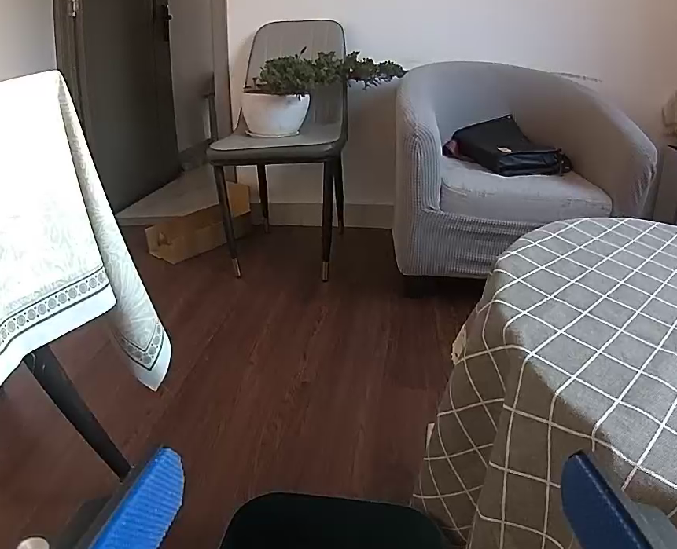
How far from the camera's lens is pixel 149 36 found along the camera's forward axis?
2376mm

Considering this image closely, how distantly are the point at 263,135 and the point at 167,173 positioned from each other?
4.975 feet

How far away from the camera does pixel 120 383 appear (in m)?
1.092

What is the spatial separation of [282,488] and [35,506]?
514 millimetres

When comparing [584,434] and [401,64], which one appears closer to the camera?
[584,434]

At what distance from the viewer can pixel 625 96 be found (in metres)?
1.534

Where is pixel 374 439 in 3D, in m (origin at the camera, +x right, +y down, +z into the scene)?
(0.070, 0.325, 0.915)

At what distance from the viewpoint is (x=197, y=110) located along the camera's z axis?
276.4cm

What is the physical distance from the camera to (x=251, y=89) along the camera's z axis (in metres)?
1.444

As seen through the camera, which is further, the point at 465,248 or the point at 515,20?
the point at 515,20

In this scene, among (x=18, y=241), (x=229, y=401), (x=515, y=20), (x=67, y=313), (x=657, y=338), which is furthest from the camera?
(x=515, y=20)

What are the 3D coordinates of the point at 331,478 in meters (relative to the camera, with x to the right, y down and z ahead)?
(-0.016, 0.371, 0.827)

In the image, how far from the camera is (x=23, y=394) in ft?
3.438

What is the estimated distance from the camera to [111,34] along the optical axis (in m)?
2.075

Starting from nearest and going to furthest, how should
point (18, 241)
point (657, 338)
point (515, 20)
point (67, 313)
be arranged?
point (657, 338) < point (18, 241) < point (67, 313) < point (515, 20)

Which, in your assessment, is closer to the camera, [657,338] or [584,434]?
[584,434]

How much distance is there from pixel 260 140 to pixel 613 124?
3.436 ft

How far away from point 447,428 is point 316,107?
1418 mm

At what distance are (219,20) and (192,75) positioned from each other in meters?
1.085

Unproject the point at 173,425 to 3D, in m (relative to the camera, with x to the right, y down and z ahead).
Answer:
(-0.359, 0.317, 0.962)

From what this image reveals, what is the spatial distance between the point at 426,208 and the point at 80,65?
1844mm

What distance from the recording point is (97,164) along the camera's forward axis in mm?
2183

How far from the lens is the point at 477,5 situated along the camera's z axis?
1.508 metres
